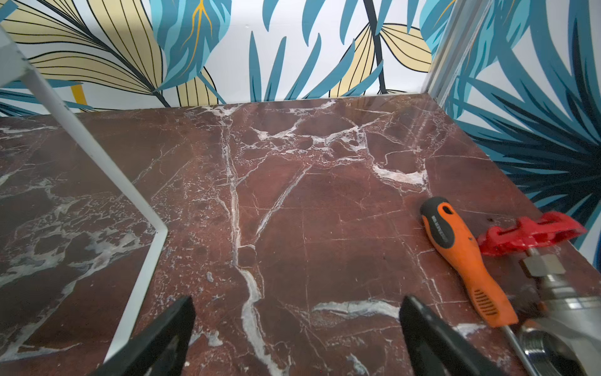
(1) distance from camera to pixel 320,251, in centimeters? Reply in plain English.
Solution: Pixel 320,251 appears at a camera distance of 20.4 centimeters.
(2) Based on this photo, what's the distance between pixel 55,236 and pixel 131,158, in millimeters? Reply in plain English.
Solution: Taking depth into account, pixel 55,236 and pixel 131,158 are 117 millimeters apart.
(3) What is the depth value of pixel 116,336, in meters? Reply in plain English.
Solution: From the viewpoint of this photo, pixel 116,336 is 0.163 meters away.
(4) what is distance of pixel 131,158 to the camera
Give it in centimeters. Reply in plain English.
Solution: The depth of pixel 131,158 is 29.9 centimeters.
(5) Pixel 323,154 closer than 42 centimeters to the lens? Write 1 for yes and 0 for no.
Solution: 1
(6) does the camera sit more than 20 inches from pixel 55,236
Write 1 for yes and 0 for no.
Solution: 0
